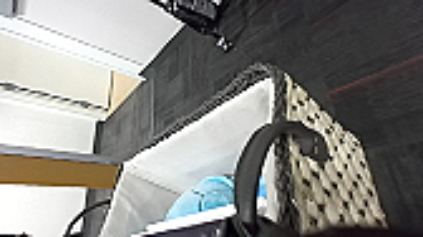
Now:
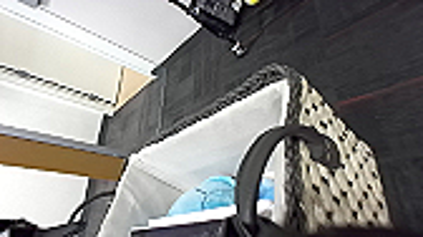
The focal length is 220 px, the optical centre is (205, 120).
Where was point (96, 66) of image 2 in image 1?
[85, 73]
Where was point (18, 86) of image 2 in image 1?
[6, 100]
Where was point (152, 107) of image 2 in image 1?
[143, 109]
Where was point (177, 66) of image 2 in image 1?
[165, 66]
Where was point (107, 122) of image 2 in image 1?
[101, 127]
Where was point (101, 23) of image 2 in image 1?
[82, 29]
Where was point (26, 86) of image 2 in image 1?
[15, 99]
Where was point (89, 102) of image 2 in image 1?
[81, 109]
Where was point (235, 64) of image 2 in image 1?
[222, 59]
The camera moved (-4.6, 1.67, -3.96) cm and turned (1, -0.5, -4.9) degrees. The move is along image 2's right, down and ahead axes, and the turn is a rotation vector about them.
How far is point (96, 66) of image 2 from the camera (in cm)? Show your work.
Same point in image 1: (85, 73)
Lens distortion: small
With the camera's turn undone = (85, 73) rotated by (-1, 0.5, 4.9) degrees = (92, 67)
Parallax in x = 92 − 96 = -4 px, too small to triangulate
Estimated depth ≈ 310.4 cm
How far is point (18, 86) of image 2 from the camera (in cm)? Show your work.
Same point in image 1: (6, 100)
Lens distortion: small
With the camera's turn undone = (6, 100) rotated by (-1, 0.5, 4.9) degrees = (12, 87)
Parallax in x = 12 − 18 = -6 px, too small to triangulate
Estimated depth ≈ 256.9 cm
